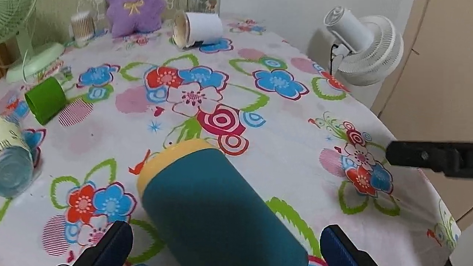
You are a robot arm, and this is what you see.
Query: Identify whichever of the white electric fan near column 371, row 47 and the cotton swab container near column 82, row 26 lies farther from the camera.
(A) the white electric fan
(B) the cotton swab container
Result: (A) the white electric fan
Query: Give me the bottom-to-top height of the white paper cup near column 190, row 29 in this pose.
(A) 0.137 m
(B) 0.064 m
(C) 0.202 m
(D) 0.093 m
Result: (B) 0.064 m
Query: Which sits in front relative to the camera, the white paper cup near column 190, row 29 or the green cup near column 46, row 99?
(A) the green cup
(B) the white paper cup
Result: (A) the green cup
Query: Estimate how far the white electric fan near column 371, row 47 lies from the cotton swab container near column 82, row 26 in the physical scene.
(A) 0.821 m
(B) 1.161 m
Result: (A) 0.821 m
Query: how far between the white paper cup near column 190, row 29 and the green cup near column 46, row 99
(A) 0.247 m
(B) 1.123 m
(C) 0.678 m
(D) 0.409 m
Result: (A) 0.247 m
